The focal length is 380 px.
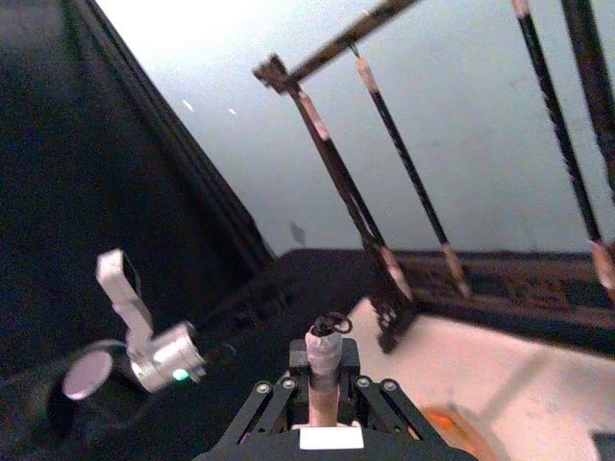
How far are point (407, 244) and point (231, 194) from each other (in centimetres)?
57.9

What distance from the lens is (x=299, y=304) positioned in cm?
71.6

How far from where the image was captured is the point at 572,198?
42.5 centimetres

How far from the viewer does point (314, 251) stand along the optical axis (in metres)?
0.923

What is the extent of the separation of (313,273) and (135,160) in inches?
22.06

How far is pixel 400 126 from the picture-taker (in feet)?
1.754

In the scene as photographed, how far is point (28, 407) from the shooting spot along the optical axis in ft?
1.396

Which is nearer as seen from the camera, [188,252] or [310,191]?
[310,191]

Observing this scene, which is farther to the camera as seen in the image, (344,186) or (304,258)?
(304,258)

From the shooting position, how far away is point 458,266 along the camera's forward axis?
35.8 cm

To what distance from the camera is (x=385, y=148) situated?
0.579m

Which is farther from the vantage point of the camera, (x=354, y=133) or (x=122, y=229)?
(x=122, y=229)

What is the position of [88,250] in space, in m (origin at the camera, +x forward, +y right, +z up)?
(0.899, -0.518, -0.046)

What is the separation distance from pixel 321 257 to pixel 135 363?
497mm

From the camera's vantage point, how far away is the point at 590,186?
40.4cm

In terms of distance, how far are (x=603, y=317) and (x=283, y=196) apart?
2.250 ft

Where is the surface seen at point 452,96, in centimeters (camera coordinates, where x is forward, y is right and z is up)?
(45.3, 17.7, 16.2)

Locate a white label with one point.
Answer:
[332,439]
